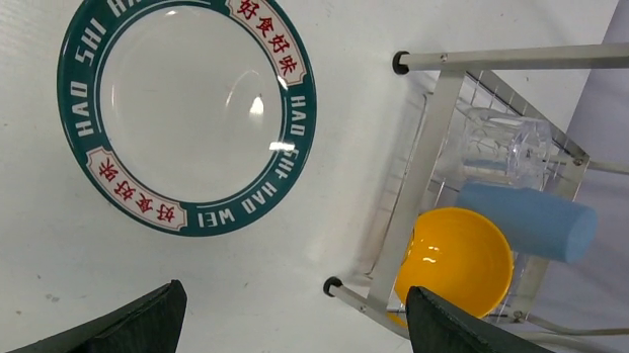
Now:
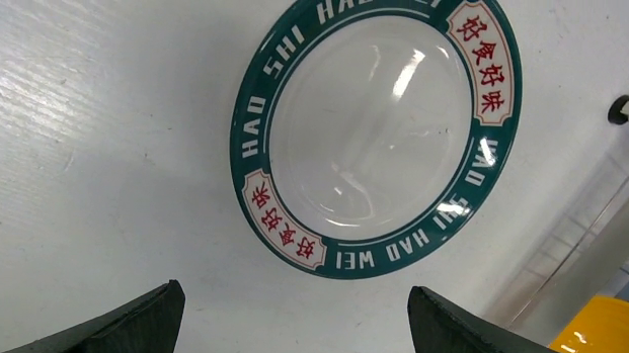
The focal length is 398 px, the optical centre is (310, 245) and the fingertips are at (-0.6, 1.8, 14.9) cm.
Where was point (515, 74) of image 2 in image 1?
[295, 39]
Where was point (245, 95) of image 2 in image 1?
[64, 81]
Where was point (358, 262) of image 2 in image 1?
[219, 219]
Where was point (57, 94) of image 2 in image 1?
out of view
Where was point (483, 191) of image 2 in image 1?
[308, 139]
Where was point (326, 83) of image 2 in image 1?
[141, 66]
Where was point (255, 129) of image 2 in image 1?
[85, 112]
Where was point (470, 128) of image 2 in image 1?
[279, 90]
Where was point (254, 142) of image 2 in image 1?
[87, 122]
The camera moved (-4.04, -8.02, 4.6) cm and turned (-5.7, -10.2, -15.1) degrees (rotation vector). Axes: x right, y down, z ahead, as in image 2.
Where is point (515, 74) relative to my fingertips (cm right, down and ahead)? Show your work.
Match in image 1: (295, 39)
Lens distortion: small
With the camera's turn undone = (295, 39) rotated by (5.7, 10.2, 15.1) degrees = (431, -6)
Parallax in x = 431 - 515 = -84 px
Pixels from centre = 431 - 310 = 121 px
Depth = (focal length × move right - pixels from centre × move ahead) / parallax = (398 × (-4.04) - 121 × 4.6) / (-84) = (-1607.92 - 556.6) / (-84) = -2164.52 / (-84) = 25.8 cm
Right of the camera ≈ 13.4 cm
Down from the camera ≈ -11.3 cm
From the fingertips = (right, down, depth) - fingertips = (13.4, -11.3, 25.8) - (-0.6, 1.8, 14.9) = (14.0, -13.1, 10.9) cm
Would closing now pinch that exact spot? no
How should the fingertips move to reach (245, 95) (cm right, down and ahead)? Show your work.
Match in image 1: (64, 81)
Lens distortion: small
With the camera's turn undone = (64, 81) rotated by (5.7, 10.2, 15.1) degrees = (195, -1)
Parallax in y = -1 - 95 = -96 px
Pixels from centre = -1 - 245 = -246 px
Depth = (focal length × move down - pixels from centre × move ahead) / parallax = (398 × (-8.02) - (-246) × 4.6) / (-96) = (-3191.96 - (-1131.6)) / (-96) = -2060.36 / (-96) = 21.5 cm
Right of the camera = (x - centre x) × depth / focal length = (245 - 310) × 21.5 / 398 = -3.5 cm
Down from the camera = (y - centre y) × depth / focal length = (95 - 245) × 21.5 / 398 = -8.1 cm
From the fingertips = (right, down, depth) - fingertips = (-3.5, -8.1, 21.5) - (-0.6, 1.8, 14.9) = (-2.9, -9.9, 6.6) cm
Would closing now pinch that exact spot? no
